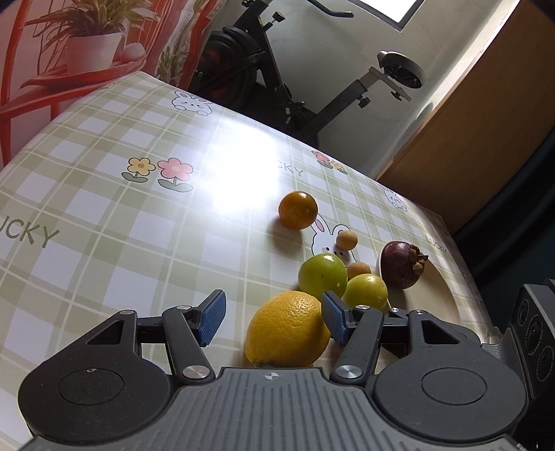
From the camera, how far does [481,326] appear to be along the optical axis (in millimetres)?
397

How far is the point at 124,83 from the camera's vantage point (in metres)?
0.335

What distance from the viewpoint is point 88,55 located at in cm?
31.6

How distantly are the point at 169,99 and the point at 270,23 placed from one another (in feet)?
2.753

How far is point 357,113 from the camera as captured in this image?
1.215 meters

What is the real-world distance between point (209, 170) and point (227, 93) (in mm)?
971

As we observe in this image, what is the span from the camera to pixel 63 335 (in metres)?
0.119

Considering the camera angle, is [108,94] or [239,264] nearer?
[239,264]

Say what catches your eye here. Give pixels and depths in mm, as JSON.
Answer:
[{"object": "mangosteen", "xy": [404, 264], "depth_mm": 283}, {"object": "white plate", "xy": [447, 295], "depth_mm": 344}, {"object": "lemon", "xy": [288, 334], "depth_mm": 138}]

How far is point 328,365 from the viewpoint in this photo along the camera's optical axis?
0.633 ft

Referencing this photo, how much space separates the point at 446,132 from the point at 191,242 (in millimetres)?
714

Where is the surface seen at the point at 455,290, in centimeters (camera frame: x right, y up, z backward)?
(37.4, -11.4, -42.3)

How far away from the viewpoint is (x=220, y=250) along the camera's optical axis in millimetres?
230

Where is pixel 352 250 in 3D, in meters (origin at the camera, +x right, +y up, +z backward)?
(0.106, -0.021, -0.330)

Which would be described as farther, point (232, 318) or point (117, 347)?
point (232, 318)

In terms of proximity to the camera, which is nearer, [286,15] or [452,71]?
[452,71]

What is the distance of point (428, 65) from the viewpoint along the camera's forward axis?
898mm

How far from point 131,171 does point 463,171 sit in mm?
800
